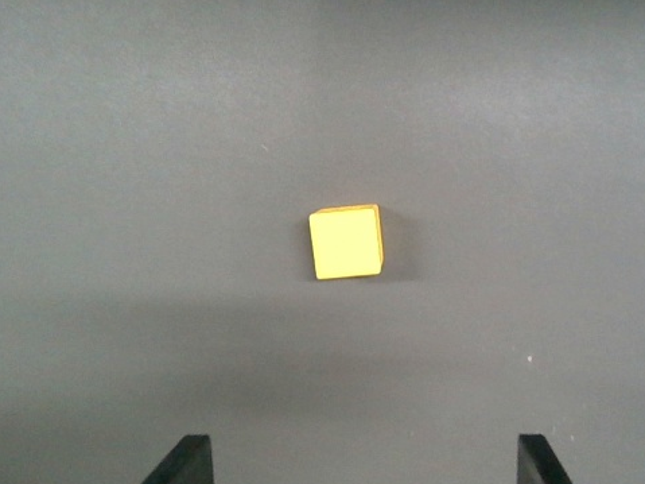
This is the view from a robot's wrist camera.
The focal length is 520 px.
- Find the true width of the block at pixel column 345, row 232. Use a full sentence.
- The breadth of the block at pixel column 345, row 232 is about 5.3 centimeters.
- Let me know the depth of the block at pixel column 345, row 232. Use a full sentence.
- The distance from the camera to the block at pixel column 345, row 232 is 39.8 centimeters.
